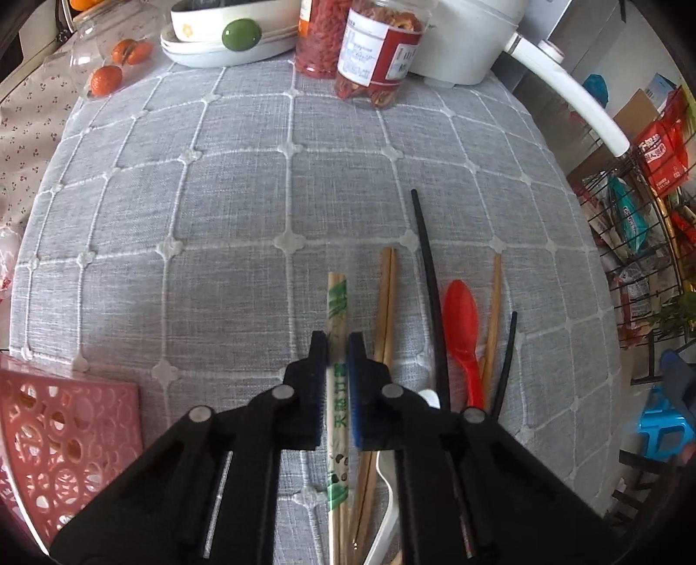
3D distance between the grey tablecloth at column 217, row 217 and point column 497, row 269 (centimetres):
18.1
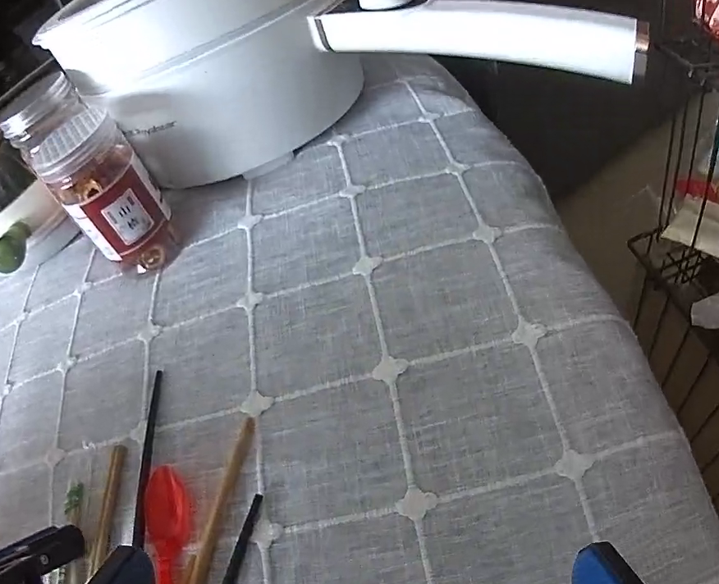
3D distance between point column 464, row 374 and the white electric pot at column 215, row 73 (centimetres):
23.7
